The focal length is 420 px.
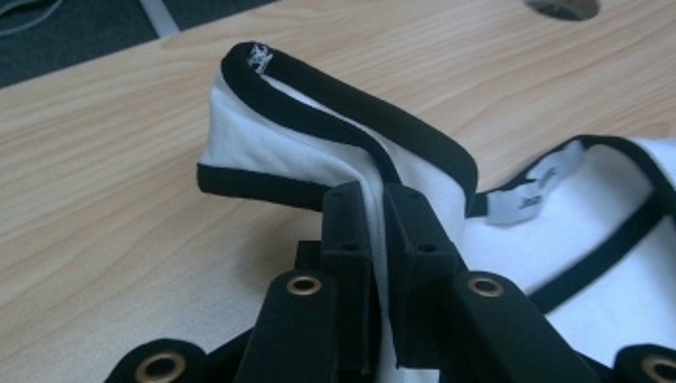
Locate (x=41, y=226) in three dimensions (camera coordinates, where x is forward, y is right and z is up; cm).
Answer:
(16.5, -12.0, -1.4)

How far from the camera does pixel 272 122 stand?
12.3 cm

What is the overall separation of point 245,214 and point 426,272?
0.359 feet

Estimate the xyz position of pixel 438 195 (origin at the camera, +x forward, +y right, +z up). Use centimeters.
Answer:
(13.0, 3.1, -0.1)

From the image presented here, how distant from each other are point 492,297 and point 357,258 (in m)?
0.023

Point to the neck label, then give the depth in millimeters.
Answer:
[538,183], 179 millimeters

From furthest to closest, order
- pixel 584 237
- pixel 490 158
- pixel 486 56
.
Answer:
1. pixel 486 56
2. pixel 490 158
3. pixel 584 237

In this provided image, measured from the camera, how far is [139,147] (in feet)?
0.621

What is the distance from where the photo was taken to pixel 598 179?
18.4cm

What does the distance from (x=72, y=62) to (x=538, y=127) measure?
1.433 m

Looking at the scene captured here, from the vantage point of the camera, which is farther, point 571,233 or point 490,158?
point 490,158

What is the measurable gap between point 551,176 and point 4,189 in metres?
0.235

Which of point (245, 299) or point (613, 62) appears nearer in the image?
point (245, 299)

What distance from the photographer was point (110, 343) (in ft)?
0.462

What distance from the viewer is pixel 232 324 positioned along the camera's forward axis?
14.6cm

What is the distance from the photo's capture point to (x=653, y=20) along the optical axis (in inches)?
10.06

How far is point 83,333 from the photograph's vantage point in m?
0.142

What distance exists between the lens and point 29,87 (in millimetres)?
210
